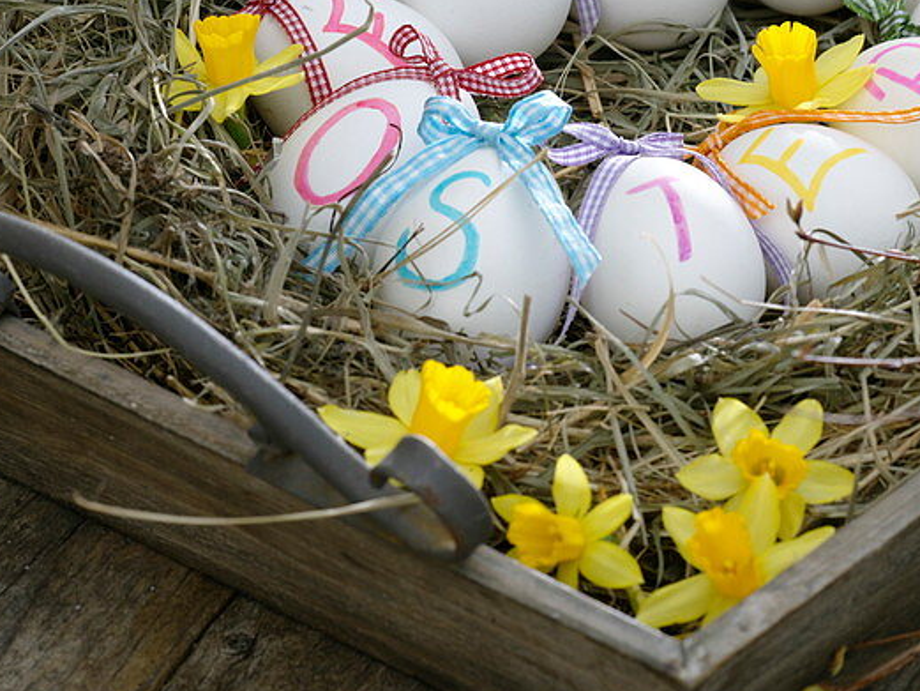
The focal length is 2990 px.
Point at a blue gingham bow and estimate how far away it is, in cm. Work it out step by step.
Location: (460, 144)
Opposite edges: (308, 251), (567, 119)
Size in the image = sqrt((567 - 308)**2 + (251 - 119)**2) = 291 px
Real size ~ 6.1 cm
Distance = focal length * real size / size in the image = 2990 * 6.1 / 291 = 62.7 cm
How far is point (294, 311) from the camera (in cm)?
60.8
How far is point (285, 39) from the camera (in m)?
0.655
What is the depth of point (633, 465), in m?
0.596
